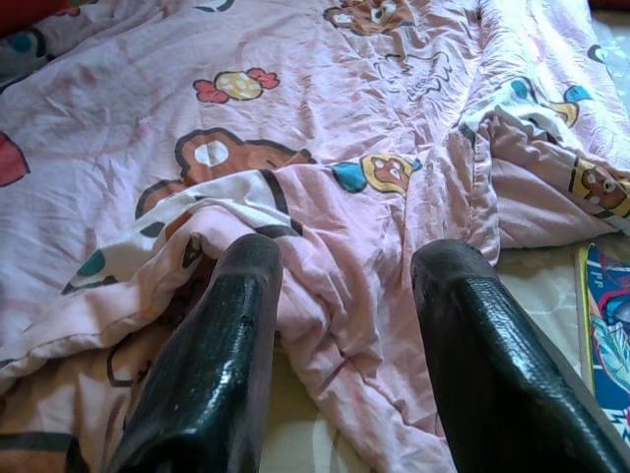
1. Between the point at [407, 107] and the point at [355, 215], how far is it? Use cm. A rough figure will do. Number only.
28
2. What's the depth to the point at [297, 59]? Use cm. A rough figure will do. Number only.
64
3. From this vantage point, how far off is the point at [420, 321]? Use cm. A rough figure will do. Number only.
10
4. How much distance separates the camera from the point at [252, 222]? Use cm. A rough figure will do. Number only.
30
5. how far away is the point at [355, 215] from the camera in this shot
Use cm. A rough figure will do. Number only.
38
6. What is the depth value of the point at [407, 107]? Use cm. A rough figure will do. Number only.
59
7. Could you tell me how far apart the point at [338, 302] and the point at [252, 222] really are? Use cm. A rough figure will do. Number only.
9
